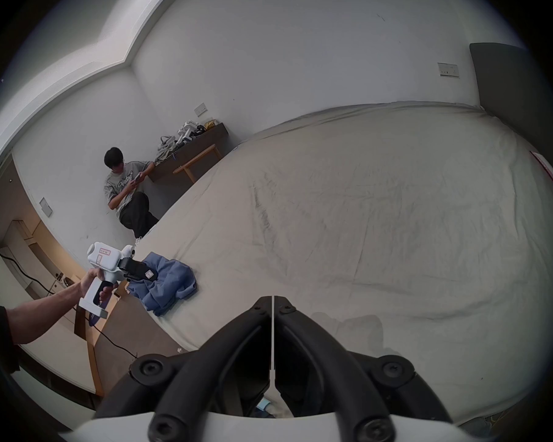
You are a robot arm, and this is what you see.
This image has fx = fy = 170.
How far from the camera would you say the bed at [361, 231] is? I need it in cm. About 27.2 centimetres from the camera.
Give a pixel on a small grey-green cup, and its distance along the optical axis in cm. This photo doesn't show any small grey-green cup.
